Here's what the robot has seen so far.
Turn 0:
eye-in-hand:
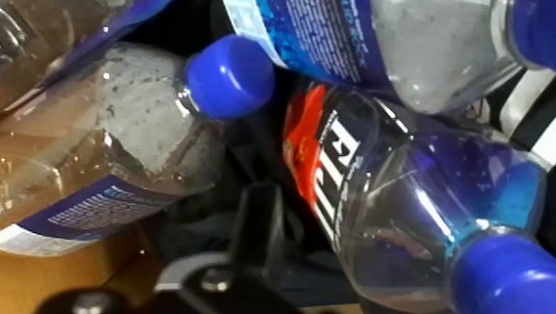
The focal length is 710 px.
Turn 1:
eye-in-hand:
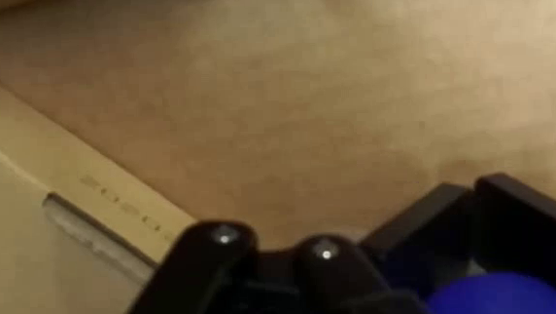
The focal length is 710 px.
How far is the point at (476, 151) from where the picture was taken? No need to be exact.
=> 17 cm
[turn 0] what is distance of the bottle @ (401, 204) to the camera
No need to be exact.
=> 22 cm
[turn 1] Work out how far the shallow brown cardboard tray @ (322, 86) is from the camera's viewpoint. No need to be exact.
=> 18 cm
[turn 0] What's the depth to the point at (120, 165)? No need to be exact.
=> 30 cm
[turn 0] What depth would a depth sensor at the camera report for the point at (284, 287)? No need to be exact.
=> 41 cm
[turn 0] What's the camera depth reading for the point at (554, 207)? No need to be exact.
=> 25 cm
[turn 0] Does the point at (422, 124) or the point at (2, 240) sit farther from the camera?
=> The point at (2, 240)
